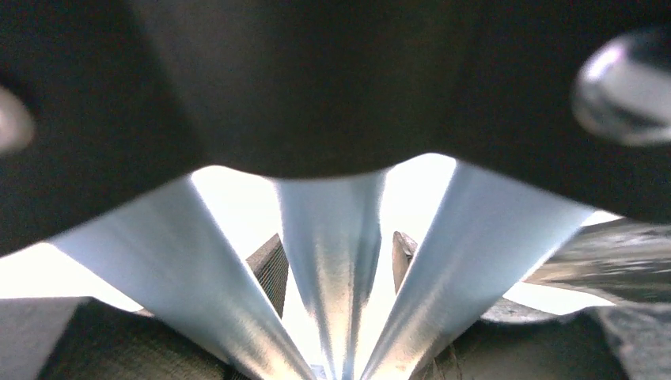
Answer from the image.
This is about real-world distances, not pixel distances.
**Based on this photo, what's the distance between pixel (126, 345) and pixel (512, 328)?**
Approximately 3.6 cm.

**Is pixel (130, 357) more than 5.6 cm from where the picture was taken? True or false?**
False.

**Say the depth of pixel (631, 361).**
Approximately 3.0 cm.

